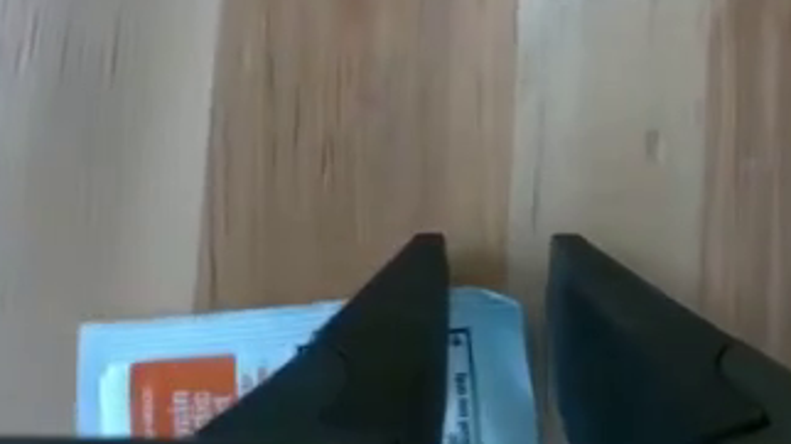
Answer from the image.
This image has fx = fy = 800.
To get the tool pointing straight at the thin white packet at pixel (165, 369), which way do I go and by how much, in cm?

4.3 cm left, then 0.3 cm down.

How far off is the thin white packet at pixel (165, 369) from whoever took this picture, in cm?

9.7 cm.

